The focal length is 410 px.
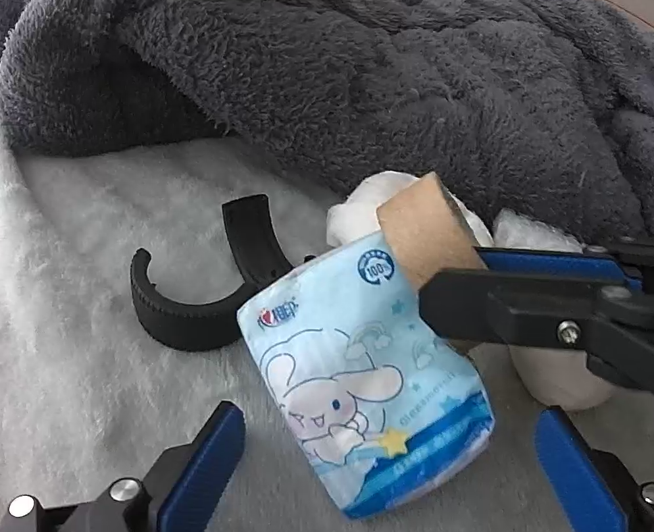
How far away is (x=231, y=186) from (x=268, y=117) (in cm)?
4.6

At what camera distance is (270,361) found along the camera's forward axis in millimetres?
114

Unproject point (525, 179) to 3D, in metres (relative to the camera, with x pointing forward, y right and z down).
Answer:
(0.199, 0.106, -0.049)

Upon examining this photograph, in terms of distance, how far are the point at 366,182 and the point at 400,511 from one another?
137 millimetres

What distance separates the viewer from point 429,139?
0.628 feet

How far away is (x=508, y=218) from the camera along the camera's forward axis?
0.20 m

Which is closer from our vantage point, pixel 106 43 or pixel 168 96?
pixel 106 43

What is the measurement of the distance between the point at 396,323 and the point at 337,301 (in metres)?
0.02

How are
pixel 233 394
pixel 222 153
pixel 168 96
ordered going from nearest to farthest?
pixel 233 394
pixel 168 96
pixel 222 153

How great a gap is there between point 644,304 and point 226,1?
18.6cm

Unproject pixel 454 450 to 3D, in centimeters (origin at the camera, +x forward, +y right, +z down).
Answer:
(9.8, 3.4, 5.0)

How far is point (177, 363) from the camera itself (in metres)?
0.13

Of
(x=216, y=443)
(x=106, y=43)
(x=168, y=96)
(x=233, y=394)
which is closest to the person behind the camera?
(x=216, y=443)

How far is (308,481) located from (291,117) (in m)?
0.15

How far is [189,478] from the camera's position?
7.7cm

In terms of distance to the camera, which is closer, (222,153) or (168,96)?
(168,96)

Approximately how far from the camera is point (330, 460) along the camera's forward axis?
101 millimetres

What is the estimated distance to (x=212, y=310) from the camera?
13.1cm

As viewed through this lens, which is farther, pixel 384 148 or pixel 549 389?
pixel 384 148

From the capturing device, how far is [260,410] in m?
0.12

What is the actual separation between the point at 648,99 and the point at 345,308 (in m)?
0.30

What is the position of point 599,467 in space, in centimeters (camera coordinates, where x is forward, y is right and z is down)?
(6.7, 5.9, 4.5)

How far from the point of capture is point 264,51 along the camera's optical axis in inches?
6.20
